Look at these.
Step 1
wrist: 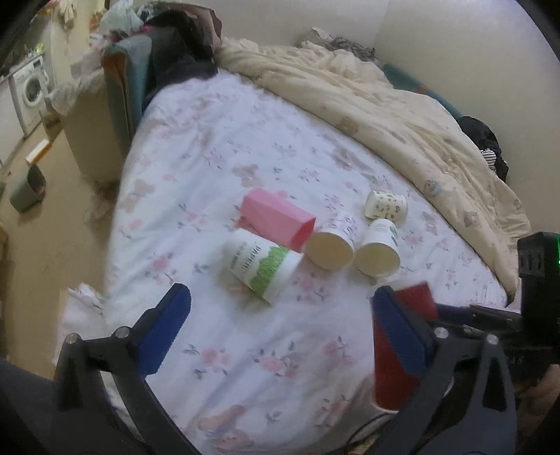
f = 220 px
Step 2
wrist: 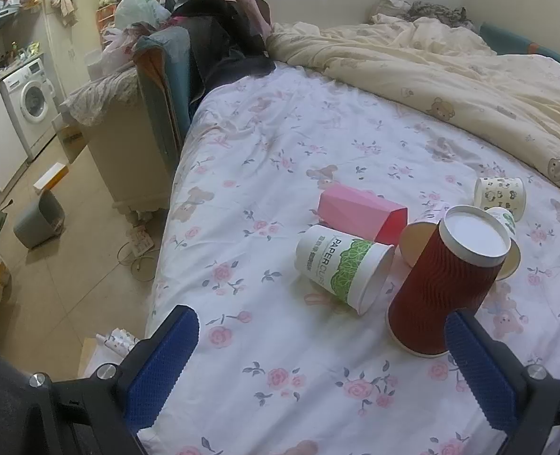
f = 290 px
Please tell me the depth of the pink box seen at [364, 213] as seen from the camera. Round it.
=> 30 centimetres
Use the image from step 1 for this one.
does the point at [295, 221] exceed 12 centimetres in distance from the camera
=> yep
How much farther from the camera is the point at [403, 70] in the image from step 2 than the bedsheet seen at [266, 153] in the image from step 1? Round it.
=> 16 centimetres
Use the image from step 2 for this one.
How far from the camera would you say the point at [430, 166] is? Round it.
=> 45 centimetres
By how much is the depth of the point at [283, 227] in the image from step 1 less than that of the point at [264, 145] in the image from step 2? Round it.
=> 22 centimetres
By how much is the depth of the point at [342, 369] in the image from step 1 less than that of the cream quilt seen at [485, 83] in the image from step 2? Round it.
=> 35 centimetres
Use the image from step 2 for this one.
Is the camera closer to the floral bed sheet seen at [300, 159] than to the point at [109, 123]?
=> yep
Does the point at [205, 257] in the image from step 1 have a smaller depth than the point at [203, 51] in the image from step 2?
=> yep
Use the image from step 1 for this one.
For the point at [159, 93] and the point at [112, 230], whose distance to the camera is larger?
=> the point at [159, 93]
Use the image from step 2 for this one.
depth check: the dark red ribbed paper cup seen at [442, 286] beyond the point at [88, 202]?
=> nope
